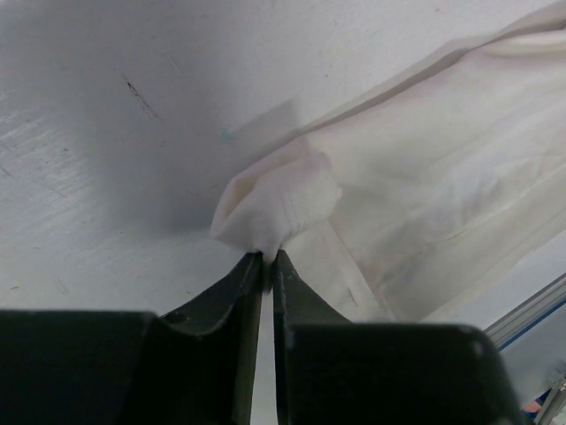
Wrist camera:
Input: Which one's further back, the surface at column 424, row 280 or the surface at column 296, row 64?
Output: The surface at column 424, row 280.
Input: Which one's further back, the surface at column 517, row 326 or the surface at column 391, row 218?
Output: The surface at column 517, row 326.
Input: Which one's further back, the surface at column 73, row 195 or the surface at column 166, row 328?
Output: The surface at column 73, row 195.
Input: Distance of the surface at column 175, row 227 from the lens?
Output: 15 cm.
